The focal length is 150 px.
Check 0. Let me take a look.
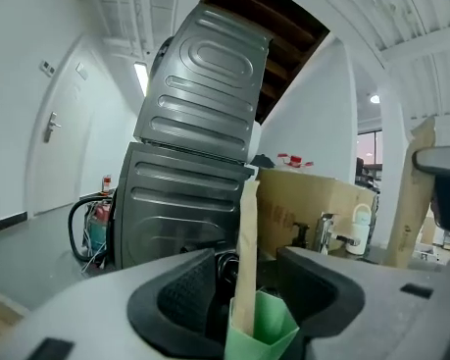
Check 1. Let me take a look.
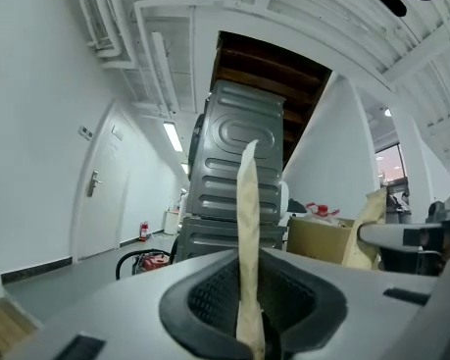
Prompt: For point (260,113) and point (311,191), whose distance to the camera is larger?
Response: point (311,191)

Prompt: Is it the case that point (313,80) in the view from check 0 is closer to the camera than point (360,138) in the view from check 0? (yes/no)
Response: yes

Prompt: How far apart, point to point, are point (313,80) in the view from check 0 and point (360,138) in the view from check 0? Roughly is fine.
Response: ~5520 mm

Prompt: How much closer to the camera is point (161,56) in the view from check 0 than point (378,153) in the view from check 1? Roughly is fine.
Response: 3118 mm

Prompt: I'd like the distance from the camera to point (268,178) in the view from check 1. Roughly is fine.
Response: ~743 mm

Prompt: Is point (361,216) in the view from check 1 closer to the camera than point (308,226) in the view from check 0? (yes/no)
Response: yes

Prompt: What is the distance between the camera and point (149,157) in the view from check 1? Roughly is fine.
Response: ~3157 mm

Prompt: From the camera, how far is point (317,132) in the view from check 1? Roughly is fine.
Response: ~1627 mm

